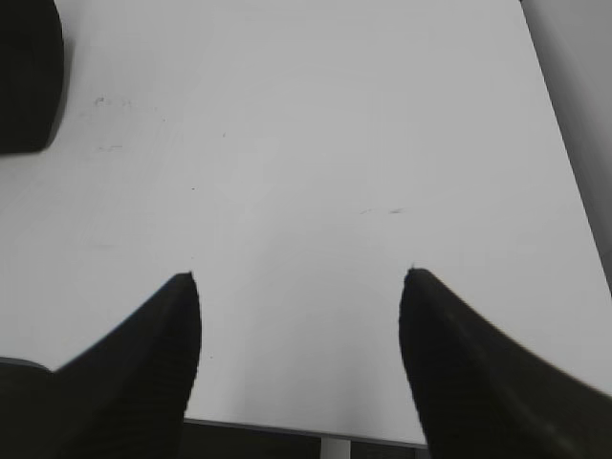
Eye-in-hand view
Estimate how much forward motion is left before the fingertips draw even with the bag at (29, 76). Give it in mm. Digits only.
246
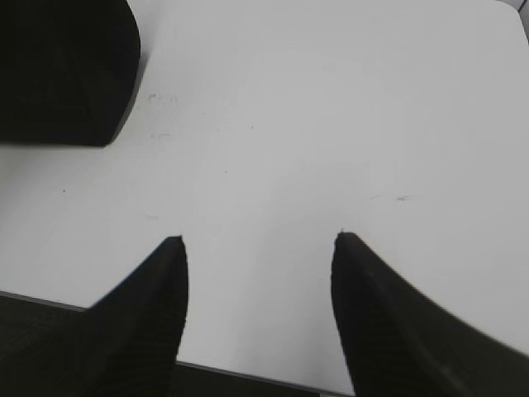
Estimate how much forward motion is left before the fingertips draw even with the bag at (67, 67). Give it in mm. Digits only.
218
